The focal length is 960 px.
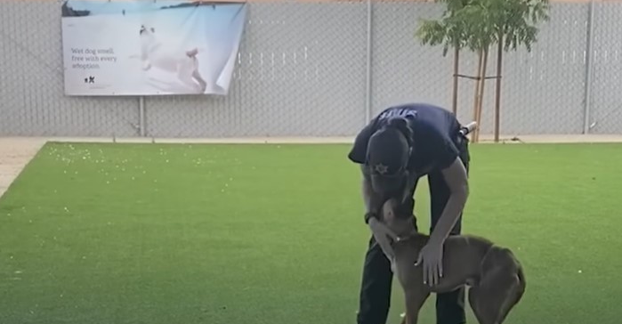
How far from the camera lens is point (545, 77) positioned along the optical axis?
14.7 meters

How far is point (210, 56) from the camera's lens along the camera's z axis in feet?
46.5

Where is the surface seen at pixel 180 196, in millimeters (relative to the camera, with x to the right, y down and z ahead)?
(-1189, 312, 8861)

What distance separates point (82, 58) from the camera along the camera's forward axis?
1403 centimetres

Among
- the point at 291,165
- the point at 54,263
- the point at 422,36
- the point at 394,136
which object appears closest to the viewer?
the point at 394,136

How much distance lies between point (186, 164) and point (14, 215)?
3326mm

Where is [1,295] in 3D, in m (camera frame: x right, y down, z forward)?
(-1.74, 0.75, 5.52)

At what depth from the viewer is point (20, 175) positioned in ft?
32.9

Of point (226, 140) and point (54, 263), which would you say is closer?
point (54, 263)

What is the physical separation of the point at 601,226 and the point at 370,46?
7415 millimetres

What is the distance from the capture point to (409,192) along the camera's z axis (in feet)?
13.6

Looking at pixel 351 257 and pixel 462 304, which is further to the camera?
pixel 351 257

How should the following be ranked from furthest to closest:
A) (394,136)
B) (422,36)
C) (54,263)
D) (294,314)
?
1. (422,36)
2. (54,263)
3. (294,314)
4. (394,136)

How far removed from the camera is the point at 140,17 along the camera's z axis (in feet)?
46.0

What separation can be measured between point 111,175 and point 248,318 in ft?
17.5

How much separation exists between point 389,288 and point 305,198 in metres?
4.22

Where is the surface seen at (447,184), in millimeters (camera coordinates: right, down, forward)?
(595, 99, 4189)

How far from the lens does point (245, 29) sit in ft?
47.0

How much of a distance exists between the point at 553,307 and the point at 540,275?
0.70m

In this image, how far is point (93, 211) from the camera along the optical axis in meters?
8.06

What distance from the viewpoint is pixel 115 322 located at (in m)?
5.03

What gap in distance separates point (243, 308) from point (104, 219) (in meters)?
2.82
